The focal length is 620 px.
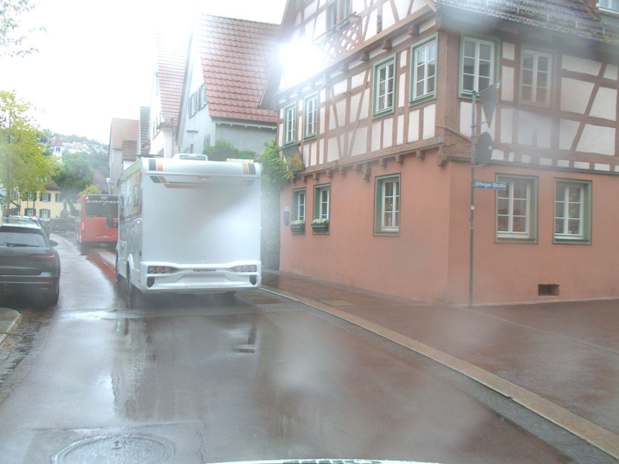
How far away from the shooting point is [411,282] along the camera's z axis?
43.8 ft

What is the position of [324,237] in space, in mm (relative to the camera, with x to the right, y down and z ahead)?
(420, 149, 17224)

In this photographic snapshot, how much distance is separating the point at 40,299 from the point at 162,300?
6.81 ft

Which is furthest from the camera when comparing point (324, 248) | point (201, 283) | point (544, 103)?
point (324, 248)

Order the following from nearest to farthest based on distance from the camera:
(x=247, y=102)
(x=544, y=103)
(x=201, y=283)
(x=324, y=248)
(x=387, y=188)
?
(x=201, y=283), (x=544, y=103), (x=387, y=188), (x=324, y=248), (x=247, y=102)

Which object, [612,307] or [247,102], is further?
[247,102]

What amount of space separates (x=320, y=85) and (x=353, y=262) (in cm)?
505

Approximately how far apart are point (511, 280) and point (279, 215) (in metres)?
9.40

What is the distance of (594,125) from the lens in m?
13.7

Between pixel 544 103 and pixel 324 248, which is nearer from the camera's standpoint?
pixel 544 103

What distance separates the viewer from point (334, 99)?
54.6 feet

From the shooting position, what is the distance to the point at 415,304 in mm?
12125

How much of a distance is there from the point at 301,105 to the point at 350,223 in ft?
14.7

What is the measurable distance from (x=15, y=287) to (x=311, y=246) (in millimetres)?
9087

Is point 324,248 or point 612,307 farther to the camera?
point 324,248

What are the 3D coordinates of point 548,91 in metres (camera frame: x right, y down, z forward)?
(5.04, -2.82, 13.24)

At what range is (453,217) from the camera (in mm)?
12125

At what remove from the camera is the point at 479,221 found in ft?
40.5

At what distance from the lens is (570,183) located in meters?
13.5

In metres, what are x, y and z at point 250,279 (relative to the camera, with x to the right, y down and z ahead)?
(-1.09, 0.82, 11.38)

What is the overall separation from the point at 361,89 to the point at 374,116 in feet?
3.49

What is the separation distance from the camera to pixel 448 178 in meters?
12.2

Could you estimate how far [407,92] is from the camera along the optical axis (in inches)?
529
